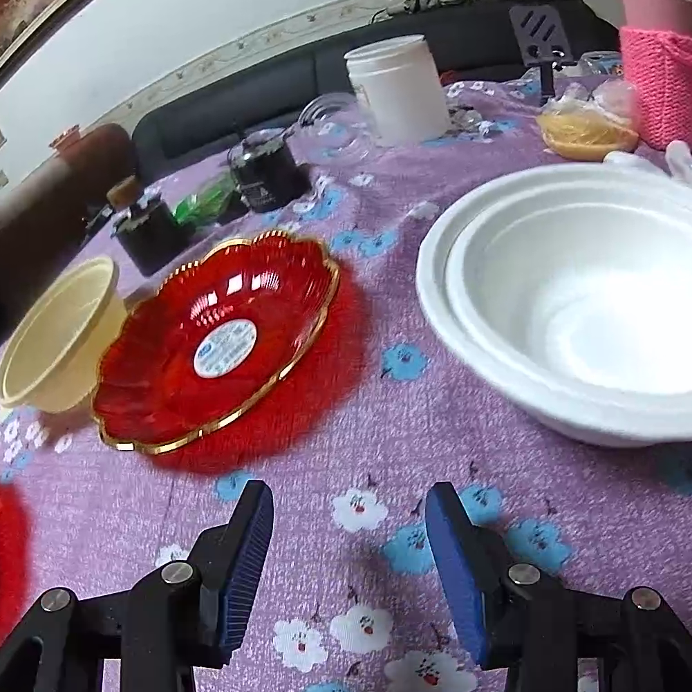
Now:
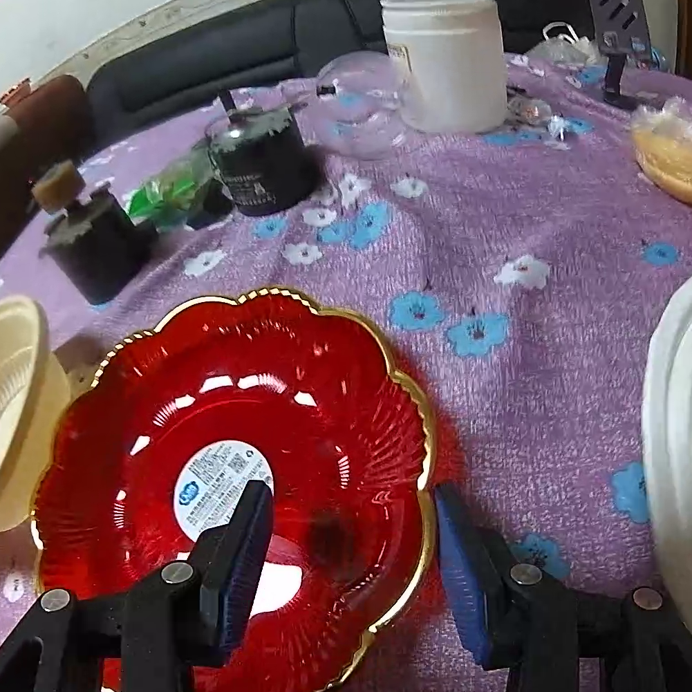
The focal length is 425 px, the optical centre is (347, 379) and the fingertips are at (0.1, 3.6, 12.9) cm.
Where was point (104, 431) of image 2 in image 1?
[153, 325]
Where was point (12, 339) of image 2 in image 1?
[89, 290]
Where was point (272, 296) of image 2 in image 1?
[270, 236]
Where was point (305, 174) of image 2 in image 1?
[296, 181]
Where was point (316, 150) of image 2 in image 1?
[306, 166]
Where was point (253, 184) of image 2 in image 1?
[259, 189]
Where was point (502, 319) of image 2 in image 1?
[394, 233]
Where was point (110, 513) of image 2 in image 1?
[151, 373]
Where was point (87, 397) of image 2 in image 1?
[144, 304]
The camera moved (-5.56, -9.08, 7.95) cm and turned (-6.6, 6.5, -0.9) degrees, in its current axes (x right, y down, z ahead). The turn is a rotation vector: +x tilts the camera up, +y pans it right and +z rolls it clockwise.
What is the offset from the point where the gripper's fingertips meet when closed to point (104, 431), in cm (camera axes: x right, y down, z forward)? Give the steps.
Same point in image 1: (153, 325)
Lens distortion: too large to triangulate
Depth ≈ 16.2 cm
Right of the camera ≈ -10.5 cm
Down from the camera ≈ 2.3 cm
From the fingertips = (right, down, depth) - fingertips = (-10.5, 2.3, 16.2) - (0.1, 3.6, 12.9) = (-10.6, -1.3, 3.3) cm
Between the fingers? no
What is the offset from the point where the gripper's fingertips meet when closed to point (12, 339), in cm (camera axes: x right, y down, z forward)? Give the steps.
Same point in image 1: (89, 290)
Lens distortion: too large to triangulate
Depth ≈ 19.9 cm
Right of the camera ≈ -20.4 cm
Down from the camera ≈ -2.4 cm
From the fingertips = (right, down, depth) - fingertips = (-20.4, -2.4, 19.9) - (0.1, 3.6, 12.9) = (-20.5, -6.0, 7.0) cm
Between the fingers? no
